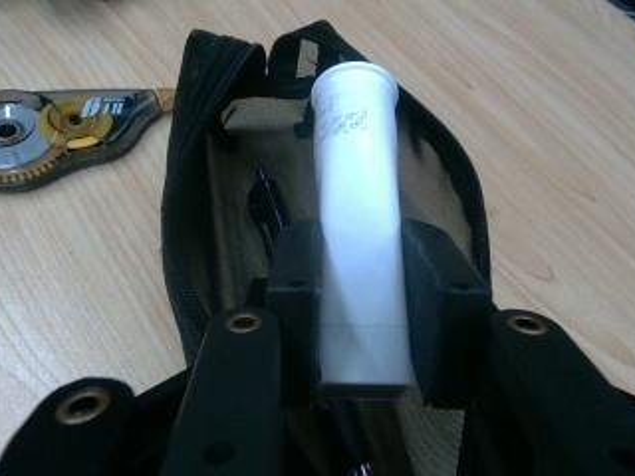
From the look of it, the spot at column 528, row 155 is 251 mm from the camera.
In this photo, of the spot at column 231, row 72 and the spot at column 129, row 84, the more distant one is the spot at column 129, row 84.
As the crow flies, the spot at column 149, row 58 to the spot at column 161, row 84 is 22 mm.
Measured from the camera, the spot at column 114, row 28 is 247 mm away.
